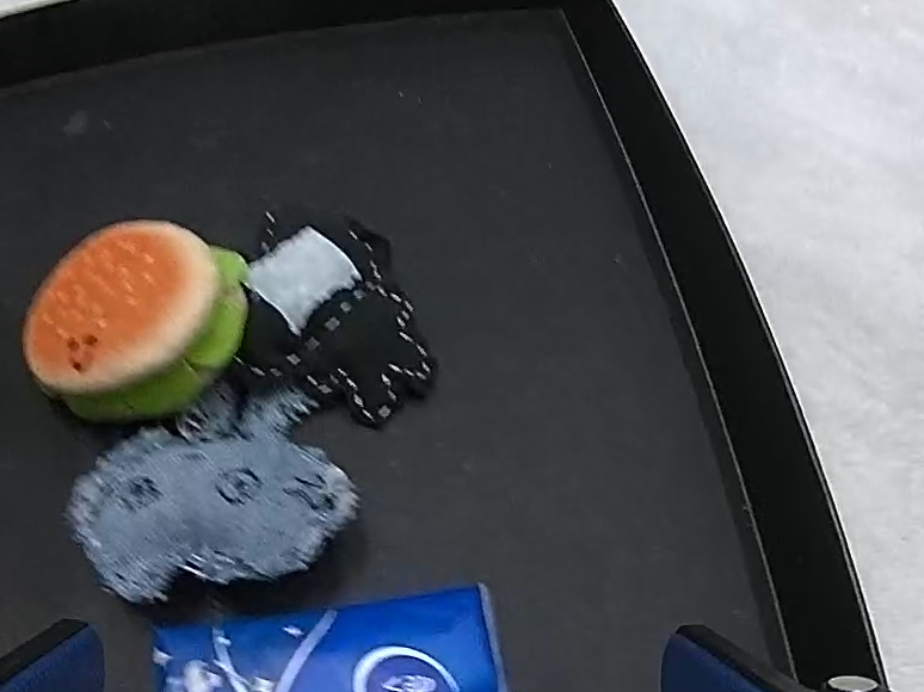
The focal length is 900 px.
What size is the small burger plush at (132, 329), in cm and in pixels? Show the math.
True size ~ 5.3 cm
Edges: (88, 419), (183, 228)
Apparent size = sqrt((183 - 88)**2 + (419 - 228)**2) = 213 px
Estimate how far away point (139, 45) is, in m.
0.307
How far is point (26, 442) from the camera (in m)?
0.228
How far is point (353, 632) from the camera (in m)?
0.174
